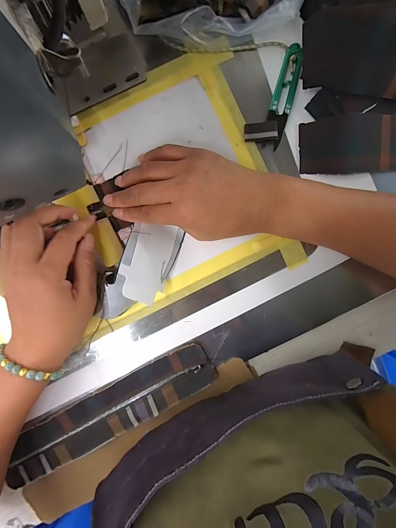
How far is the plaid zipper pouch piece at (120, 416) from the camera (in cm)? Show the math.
Edge pixels: (5, 478), (216, 368)
Actual size ≈ 26.0 cm
Size in pixels = √((216 - 5)² + (478 - 368)²) = 238 px
Focal length ≈ 250 px
Distance from the camera = focal length · actual size / size in pixels = 250 · 26.0 / 238 = 27.3 cm
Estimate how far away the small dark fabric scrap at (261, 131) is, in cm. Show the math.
Edge pixels: (243, 135), (277, 130)
Actual size ≈ 3.7 cm
Size in pixels = √((277 - 243)² + (135 - 130)²) = 34 px
Distance from the camera = focal length · actual size / size in pixels = 250 · 3.7 / 34 = 27.2 cm
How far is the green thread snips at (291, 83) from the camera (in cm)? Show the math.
Edge pixels: (301, 46), (274, 149)
Actual size ≈ 11.3 cm
Size in pixels = √((301 - 274)² + (149 - 46)²) = 106 px
Distance from the camera = focal length · actual size / size in pixels = 250 · 11.3 / 106 = 26.7 cm
